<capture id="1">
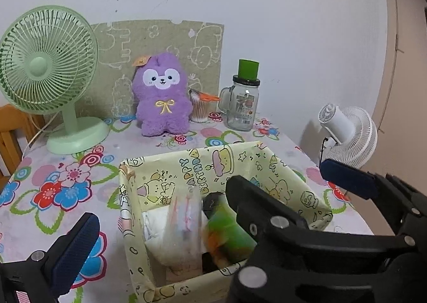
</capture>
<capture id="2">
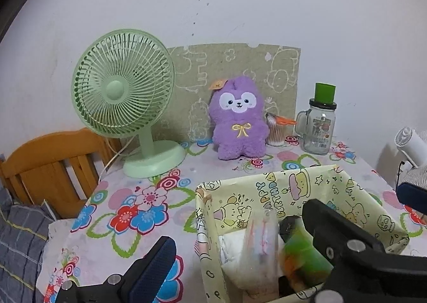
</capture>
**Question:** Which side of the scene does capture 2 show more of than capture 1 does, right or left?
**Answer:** left

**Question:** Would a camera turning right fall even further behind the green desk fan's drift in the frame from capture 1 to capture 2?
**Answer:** no

